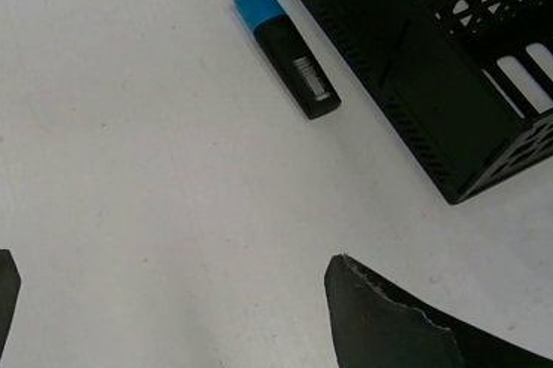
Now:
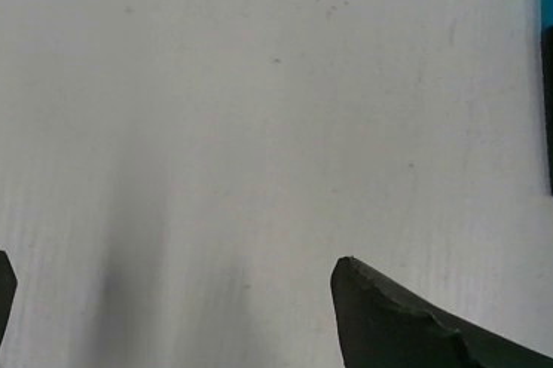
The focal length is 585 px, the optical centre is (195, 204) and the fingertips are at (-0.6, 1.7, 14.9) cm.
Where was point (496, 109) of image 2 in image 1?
[250, 89]
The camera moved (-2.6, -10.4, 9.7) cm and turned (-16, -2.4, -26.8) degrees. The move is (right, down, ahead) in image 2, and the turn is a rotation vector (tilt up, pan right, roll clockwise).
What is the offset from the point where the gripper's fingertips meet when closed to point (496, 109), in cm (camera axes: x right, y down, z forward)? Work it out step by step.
In image 1: (250, 89)
Lens distortion: small
Without the rotation = (250, 89) rotated by (16, 2.4, 26.8) degrees = (371, -42)
Parallax in y = -42 − 109 = -151 px
Pixels from centre = -42 − 204 = -246 px
Depth = (focal length × move down − pixels from centre × move ahead) ÷ parallax = (585 × (-10.4) − (-246) × 9.7) ÷ (-151) = (-6084 − (-2386.2)) ÷ (-151) = -3697.8 ÷ (-151) = 24.5 cm
Right of the camera ≈ 12.8 cm
Down from the camera ≈ -4.0 cm
From the fingertips = (right, down, depth) − fingertips = (12.8, -4.0, 24.5) − (-0.6, 1.7, 14.9) = (13.4, -5.7, 9.6) cm
Between the fingers? no
